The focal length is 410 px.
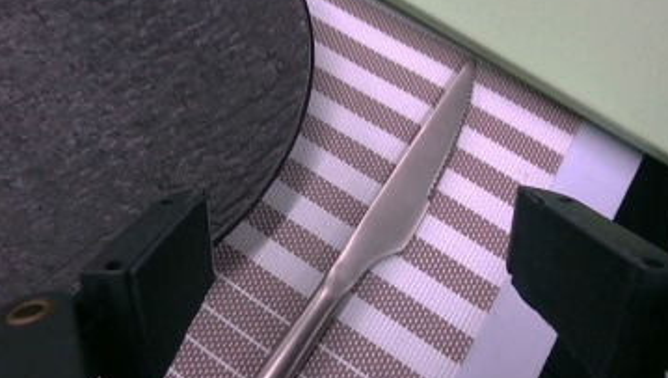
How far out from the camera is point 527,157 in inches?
7.32

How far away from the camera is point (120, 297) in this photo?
6.5 centimetres

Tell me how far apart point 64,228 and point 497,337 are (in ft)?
0.595

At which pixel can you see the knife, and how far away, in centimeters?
[391,207], 17.7 centimeters

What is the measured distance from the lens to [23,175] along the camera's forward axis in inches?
6.75

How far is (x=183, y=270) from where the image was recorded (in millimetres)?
82

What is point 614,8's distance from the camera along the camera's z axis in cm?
20.6

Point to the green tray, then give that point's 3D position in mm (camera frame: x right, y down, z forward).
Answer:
(540,32), at (104, -79, 201)

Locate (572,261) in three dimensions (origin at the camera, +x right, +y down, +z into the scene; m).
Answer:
(0.044, 0.013, 0.074)

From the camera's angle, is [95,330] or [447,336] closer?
[95,330]

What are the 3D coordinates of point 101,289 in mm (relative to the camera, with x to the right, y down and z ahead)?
(-38, 16, 65)

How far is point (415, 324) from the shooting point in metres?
0.166

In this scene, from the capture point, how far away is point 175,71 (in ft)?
0.628

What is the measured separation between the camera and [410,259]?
173 mm

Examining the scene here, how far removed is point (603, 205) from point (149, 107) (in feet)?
0.692

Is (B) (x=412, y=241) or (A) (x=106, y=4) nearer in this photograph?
(B) (x=412, y=241)

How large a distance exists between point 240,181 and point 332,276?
5.4cm

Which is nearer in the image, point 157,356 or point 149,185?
point 157,356

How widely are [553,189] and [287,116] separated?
123 millimetres
